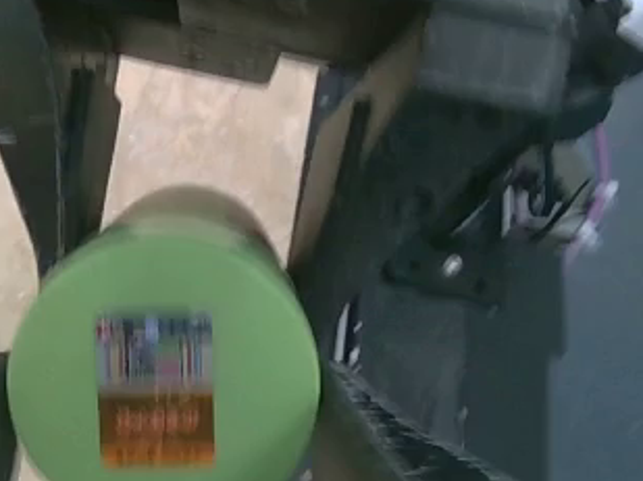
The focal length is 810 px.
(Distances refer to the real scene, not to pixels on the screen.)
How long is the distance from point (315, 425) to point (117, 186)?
0.946 ft

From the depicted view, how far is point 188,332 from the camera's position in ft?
0.410

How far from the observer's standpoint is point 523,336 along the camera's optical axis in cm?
45.8

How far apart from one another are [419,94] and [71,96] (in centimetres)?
6.9

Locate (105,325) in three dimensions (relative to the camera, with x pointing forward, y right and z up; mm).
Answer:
(123, -34, -13)

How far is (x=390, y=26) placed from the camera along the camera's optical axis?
0.137m

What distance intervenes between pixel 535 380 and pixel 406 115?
0.345 meters

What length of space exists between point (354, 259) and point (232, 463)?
0.057 meters

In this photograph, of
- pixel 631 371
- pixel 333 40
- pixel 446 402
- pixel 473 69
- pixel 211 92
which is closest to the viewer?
pixel 473 69

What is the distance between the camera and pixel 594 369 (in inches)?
18.43

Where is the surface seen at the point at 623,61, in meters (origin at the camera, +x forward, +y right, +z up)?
(0.372, 0.129, 0.078)

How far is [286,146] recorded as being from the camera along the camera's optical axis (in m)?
0.456

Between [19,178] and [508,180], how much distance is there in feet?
1.213

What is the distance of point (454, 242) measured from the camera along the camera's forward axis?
46.2cm

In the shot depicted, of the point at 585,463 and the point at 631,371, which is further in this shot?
the point at 631,371

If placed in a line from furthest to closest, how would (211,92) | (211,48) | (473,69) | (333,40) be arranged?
(211,92), (211,48), (333,40), (473,69)

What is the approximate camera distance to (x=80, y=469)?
0.416ft

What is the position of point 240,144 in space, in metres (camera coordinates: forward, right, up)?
(0.444, -0.045, 0.052)

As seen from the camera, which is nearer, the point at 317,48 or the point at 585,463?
the point at 317,48

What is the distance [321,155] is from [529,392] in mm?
291

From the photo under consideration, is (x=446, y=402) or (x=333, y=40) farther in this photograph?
(x=446, y=402)

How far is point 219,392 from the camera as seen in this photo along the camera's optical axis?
12.8 cm

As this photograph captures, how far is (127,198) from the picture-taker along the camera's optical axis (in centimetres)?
40.1
